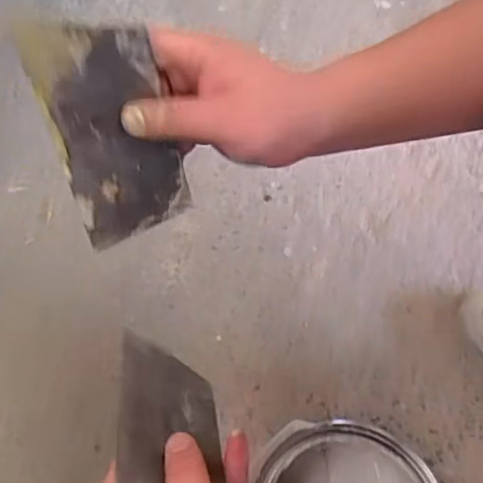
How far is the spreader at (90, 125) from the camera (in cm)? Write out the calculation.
Edge pixels: (28, 16), (118, 242)
Physical span ≈ 14.8 cm
Span in pixels = sqrt((118 - 28)^2 + (242 - 16)^2) = 243 px
Focal length ≈ 600 px
Distance = focal length * physical span / span in pixels = 600 * 14.8 / 243 = 36.5 cm
